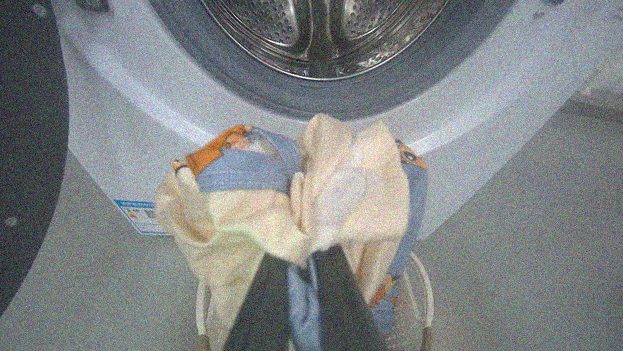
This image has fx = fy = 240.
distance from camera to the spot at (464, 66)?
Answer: 24.4 centimetres
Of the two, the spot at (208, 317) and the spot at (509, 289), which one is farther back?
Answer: the spot at (509, 289)
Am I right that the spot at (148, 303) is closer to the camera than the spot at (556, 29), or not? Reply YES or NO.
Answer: NO
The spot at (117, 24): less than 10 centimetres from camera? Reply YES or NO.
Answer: NO
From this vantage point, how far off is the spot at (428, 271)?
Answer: 48.8 centimetres
